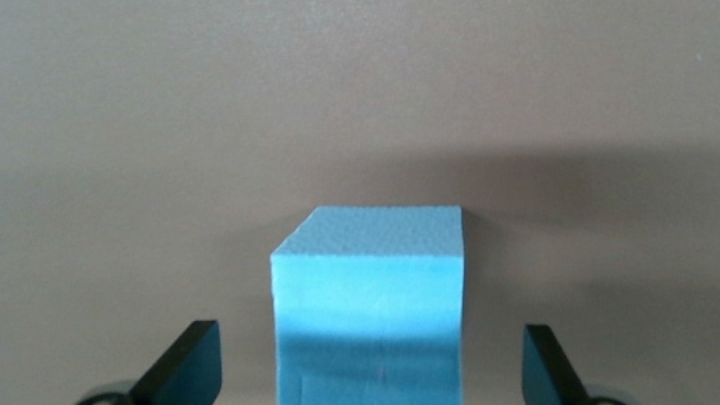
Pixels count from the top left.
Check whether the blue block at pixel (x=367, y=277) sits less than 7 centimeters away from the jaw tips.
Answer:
yes
